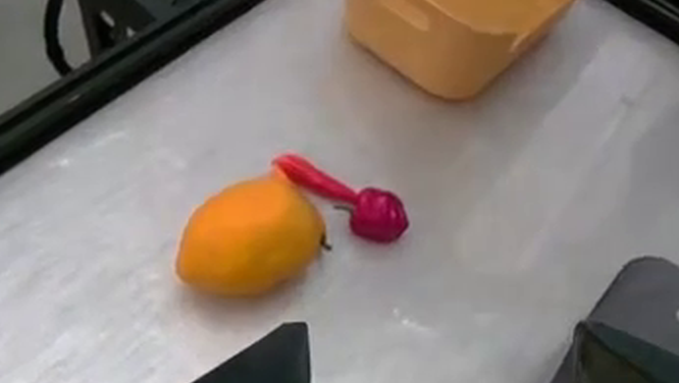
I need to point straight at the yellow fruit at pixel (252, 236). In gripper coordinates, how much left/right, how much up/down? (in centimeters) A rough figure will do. left: 8 centimetres, down: 5 centimetres
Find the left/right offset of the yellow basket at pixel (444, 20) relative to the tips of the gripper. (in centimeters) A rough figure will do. right: 3 centimetres
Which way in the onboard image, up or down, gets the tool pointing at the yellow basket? up
